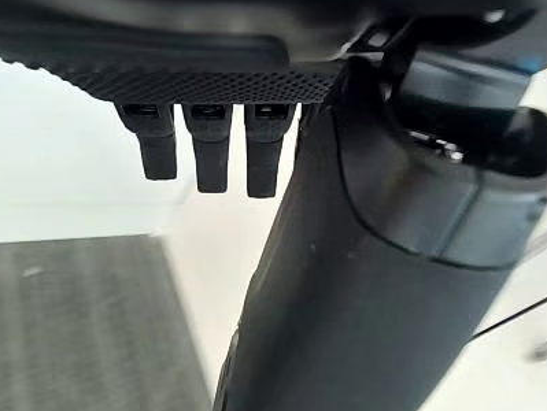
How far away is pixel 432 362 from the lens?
2.74 inches

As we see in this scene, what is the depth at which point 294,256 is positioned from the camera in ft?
0.22

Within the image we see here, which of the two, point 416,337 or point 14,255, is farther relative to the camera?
point 14,255

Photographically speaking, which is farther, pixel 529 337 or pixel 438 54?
pixel 529 337

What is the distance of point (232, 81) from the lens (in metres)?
0.08

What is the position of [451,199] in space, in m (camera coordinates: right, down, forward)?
(0.022, -0.001, 0.053)

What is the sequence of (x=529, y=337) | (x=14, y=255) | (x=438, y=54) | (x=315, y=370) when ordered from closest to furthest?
1. (x=438, y=54)
2. (x=315, y=370)
3. (x=529, y=337)
4. (x=14, y=255)

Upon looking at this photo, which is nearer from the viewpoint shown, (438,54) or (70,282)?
(438,54)

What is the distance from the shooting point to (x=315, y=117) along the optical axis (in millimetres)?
64

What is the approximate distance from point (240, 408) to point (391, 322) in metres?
0.04

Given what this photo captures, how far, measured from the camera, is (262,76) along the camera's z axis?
0.249ft

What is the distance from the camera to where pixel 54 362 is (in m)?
0.56

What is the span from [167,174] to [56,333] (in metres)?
0.54

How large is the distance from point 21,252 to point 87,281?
10.6 cm

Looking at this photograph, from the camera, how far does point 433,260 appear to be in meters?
0.06

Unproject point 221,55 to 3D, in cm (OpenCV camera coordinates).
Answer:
(-0.8, -2.2, 5.9)

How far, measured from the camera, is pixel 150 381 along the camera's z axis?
620mm

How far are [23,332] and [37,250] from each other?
0.13 meters

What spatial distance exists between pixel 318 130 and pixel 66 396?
2.044ft

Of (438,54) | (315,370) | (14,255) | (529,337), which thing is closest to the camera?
(438,54)

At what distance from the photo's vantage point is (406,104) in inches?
2.22

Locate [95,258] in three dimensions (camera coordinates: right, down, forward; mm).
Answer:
(-294, 86, 676)

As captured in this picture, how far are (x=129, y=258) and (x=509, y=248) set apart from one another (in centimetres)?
71.3
